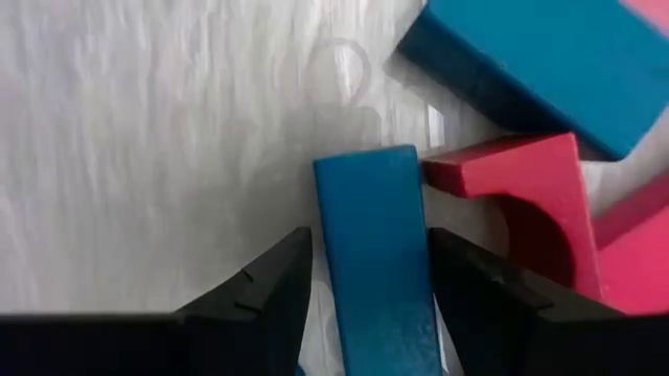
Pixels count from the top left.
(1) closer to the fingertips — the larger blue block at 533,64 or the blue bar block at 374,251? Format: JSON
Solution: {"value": "blue bar block"}
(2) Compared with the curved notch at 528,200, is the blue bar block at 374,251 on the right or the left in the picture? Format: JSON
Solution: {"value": "left"}
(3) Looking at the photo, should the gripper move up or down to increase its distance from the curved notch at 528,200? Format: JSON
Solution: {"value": "down"}
